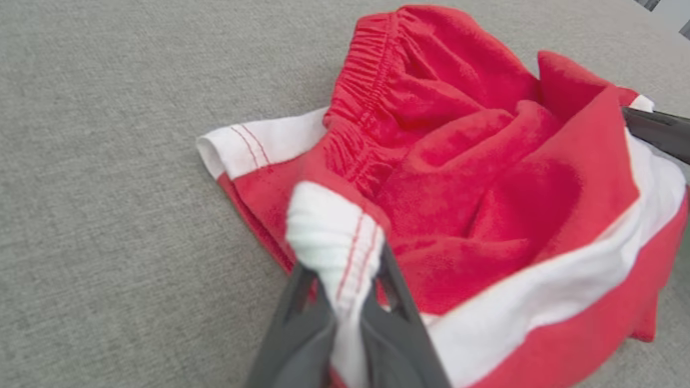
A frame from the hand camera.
Operator: What's the camera depth reading for the spot at (535, 328)? Use a full sentence.
Robot: The camera is separated from the spot at (535, 328) by 109 mm.
Operator: Tell me the distance between the spot at (218, 298) and the spot at (617, 66). Use a full sentence.
Robot: In the real scene, the spot at (218, 298) and the spot at (617, 66) are separated by 343 mm, point to point.
Operator: For this photo, is the spot at (617, 66) or the spot at (468, 95) closer to the camera? Use a full sentence.
Robot: When the spot at (617, 66) and the spot at (468, 95) are compared by distance to the camera, the closer is the spot at (468, 95).
Operator: Please determine how far apart the spot at (106, 147) and the spot at (535, 328) are. Use a full sentence.
Robot: The distance from the spot at (106, 147) to the spot at (535, 328) is 151 mm.
Operator: the depth at the spot at (569, 320)? Use a full sentence.
Robot: Along the camera's viewing axis, the spot at (569, 320) is 115 mm out.
Operator: Can you measure the spot at (468, 95) to the spot at (569, 320)? Use a full sentence.
Robot: The distance of the spot at (468, 95) from the spot at (569, 320) is about 135 mm.
